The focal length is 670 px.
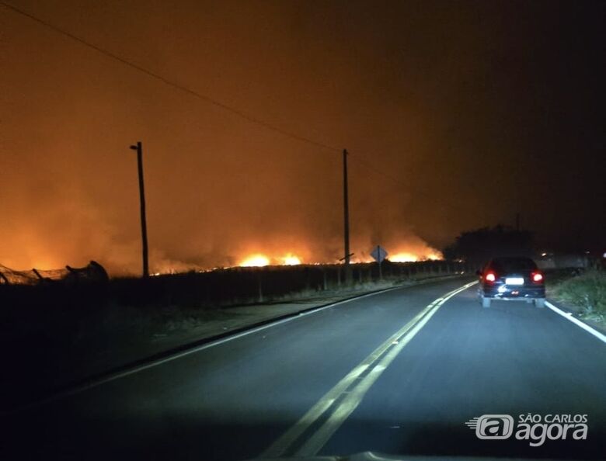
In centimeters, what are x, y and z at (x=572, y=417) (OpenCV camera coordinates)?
(312, 217, 782)

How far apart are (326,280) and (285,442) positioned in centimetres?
4008

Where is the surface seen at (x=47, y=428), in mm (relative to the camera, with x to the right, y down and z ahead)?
(-2979, 2308, 7863)

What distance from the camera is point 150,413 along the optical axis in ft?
27.6

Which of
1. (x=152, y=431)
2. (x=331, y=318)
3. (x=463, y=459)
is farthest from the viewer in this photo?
(x=331, y=318)

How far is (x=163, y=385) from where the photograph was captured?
10172 mm

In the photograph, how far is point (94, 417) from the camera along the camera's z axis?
8.32 m

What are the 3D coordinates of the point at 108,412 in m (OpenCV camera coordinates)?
(-2.46, 2.31, 8.53)

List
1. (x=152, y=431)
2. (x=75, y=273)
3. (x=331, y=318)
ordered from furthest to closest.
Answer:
(x=75, y=273)
(x=331, y=318)
(x=152, y=431)

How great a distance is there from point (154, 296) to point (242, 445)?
26.0 m

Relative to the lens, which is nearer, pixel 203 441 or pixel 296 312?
pixel 203 441

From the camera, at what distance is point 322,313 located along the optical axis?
23.3m

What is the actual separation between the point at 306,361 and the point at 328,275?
40.8 metres

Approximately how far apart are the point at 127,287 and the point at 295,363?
70.6 ft

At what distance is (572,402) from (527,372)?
219 cm

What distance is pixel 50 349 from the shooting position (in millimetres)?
14734

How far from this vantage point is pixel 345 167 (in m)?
46.0

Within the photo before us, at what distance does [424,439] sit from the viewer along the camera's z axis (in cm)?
695

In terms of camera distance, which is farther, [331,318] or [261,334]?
[331,318]

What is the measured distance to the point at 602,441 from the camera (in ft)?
22.4

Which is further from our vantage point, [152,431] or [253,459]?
[152,431]

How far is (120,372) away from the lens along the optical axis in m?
11.5

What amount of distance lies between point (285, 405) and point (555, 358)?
231 inches
